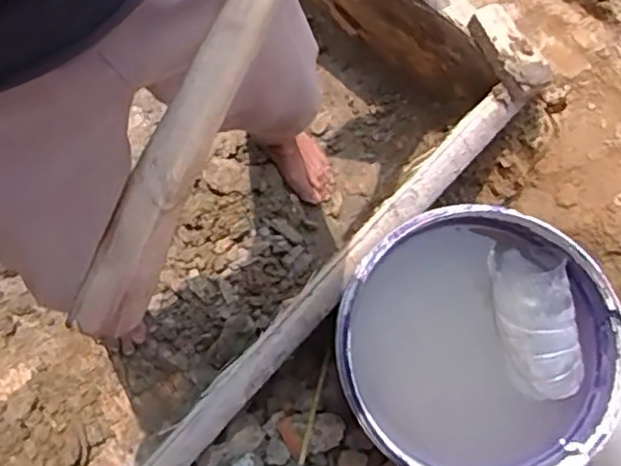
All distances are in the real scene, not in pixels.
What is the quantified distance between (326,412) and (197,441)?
232mm

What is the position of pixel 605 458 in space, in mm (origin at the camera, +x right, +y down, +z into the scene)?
(353, 269, 824)

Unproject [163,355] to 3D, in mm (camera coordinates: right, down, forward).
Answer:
(-257, 208, 1112)

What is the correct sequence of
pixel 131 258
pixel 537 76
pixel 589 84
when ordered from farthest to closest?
pixel 589 84 → pixel 537 76 → pixel 131 258

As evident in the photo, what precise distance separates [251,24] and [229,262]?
69.7 centimetres

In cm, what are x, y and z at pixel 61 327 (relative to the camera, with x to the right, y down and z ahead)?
(-44.5, 16.6, 112.7)

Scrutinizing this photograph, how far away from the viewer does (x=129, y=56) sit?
431 millimetres

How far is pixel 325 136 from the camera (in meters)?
1.213

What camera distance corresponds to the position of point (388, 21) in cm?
104.3

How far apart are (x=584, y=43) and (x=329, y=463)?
0.777 m

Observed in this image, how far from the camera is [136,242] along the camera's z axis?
35.2 centimetres

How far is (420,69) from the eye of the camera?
3.686 feet

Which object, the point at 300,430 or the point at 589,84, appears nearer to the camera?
the point at 300,430

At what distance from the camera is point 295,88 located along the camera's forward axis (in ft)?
2.219

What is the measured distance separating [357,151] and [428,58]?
0.214 m

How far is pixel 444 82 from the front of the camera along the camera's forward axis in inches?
43.50

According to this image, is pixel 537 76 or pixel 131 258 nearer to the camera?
pixel 131 258

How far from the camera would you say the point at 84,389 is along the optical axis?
1.094 metres

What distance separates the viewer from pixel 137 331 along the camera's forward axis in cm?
111.0

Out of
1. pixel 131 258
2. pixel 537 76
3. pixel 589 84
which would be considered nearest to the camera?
pixel 131 258

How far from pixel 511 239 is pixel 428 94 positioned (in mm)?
435

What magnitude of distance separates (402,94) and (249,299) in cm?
46.8
